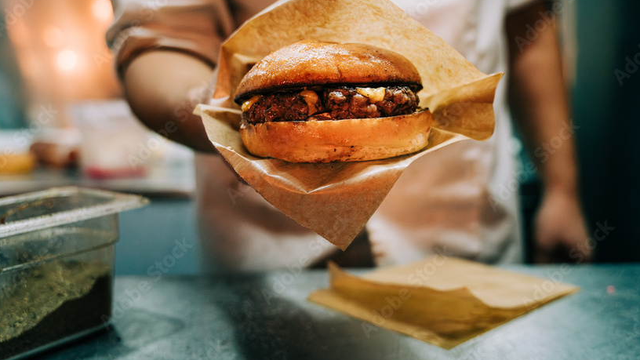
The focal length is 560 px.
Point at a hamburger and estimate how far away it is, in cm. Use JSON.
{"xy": [332, 104], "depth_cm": 33.0}
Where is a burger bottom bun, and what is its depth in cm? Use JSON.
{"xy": [338, 138], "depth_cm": 32.2}
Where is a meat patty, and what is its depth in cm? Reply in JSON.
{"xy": [329, 105], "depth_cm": 33.1}
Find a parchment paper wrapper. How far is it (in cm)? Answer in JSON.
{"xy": [344, 22], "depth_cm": 35.9}
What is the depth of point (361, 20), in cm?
35.6
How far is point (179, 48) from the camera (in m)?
0.482
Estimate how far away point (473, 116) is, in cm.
37.8
